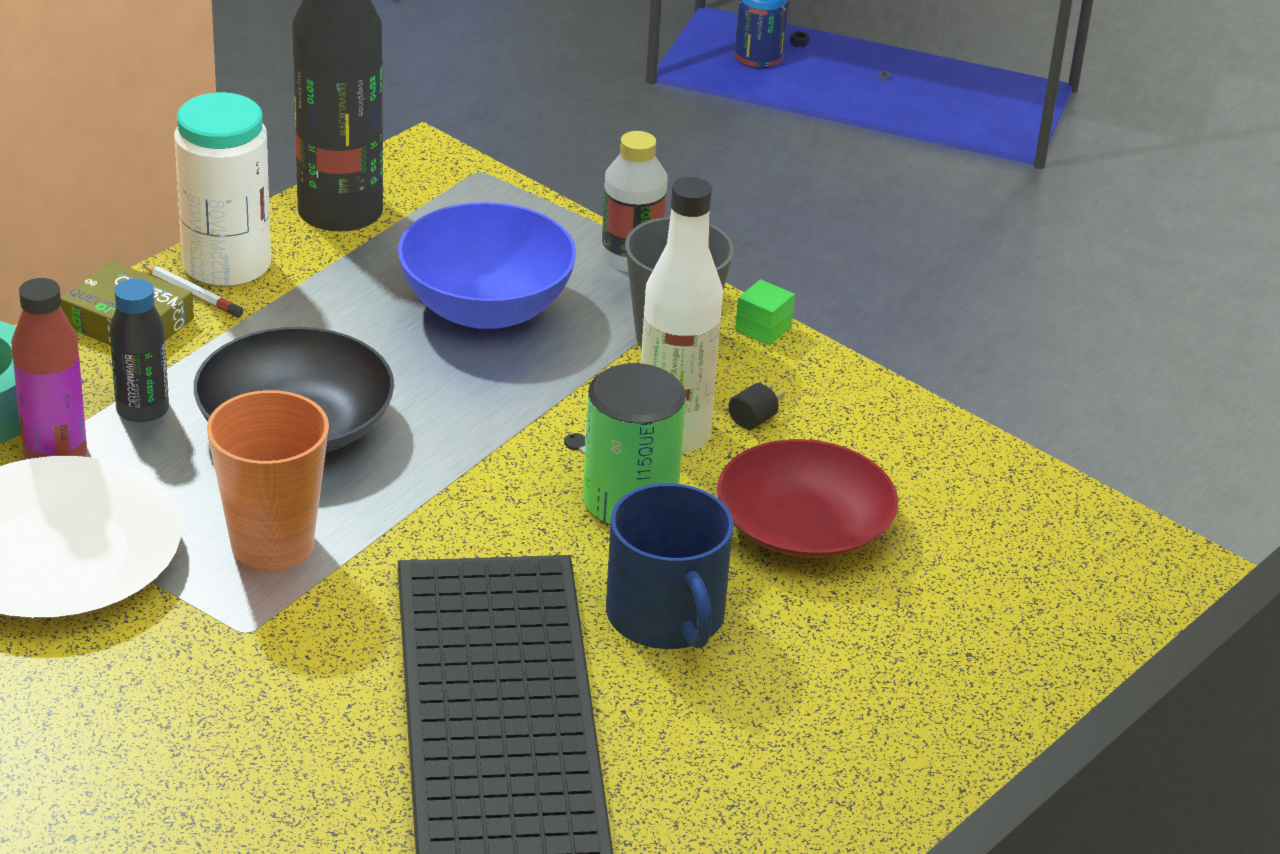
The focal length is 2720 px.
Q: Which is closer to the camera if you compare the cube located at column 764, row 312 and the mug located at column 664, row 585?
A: The mug
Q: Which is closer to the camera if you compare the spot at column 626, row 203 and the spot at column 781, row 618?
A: The spot at column 781, row 618
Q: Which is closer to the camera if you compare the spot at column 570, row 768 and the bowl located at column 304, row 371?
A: The spot at column 570, row 768
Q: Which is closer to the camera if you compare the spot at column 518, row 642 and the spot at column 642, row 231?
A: The spot at column 518, row 642
